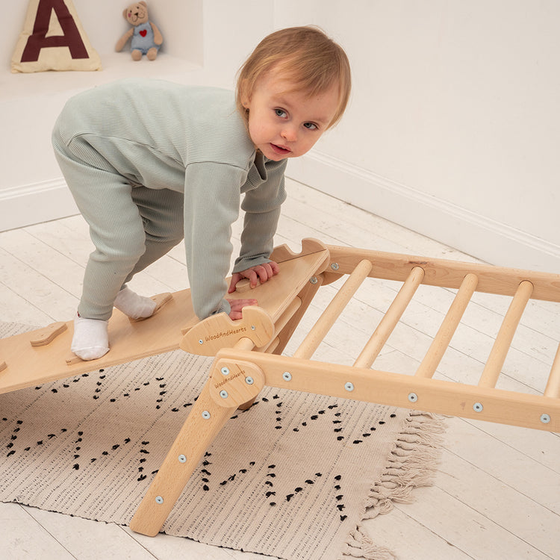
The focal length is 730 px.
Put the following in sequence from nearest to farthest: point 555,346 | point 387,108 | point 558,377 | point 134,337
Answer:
1. point 558,377
2. point 134,337
3. point 555,346
4. point 387,108

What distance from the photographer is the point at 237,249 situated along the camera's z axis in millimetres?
2258

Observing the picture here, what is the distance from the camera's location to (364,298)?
201cm

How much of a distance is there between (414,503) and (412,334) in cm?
59

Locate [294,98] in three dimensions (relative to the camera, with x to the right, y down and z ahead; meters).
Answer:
(0.02, -0.29, 1.16)

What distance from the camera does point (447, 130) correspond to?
2.24 m

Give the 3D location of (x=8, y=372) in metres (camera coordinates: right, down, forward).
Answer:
(-0.51, 0.17, 1.37)

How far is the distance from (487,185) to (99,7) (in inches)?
58.2

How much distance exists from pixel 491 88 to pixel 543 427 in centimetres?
129

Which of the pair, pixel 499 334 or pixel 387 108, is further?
pixel 387 108

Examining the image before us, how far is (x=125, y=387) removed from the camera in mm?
1635

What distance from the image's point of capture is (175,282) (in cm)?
206

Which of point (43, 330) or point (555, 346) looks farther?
point (555, 346)

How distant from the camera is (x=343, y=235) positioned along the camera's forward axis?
93.9 inches

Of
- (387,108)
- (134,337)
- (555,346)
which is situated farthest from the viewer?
(387,108)

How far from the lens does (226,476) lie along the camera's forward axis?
139 centimetres

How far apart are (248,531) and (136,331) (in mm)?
426

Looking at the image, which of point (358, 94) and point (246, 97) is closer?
point (246, 97)

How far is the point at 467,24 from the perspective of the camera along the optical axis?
2080mm

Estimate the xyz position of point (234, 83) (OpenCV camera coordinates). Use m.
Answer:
(-0.16, -0.68, 2.55)

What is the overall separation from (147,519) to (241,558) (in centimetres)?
17

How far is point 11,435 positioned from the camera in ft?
4.86

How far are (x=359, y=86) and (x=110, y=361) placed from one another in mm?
1499
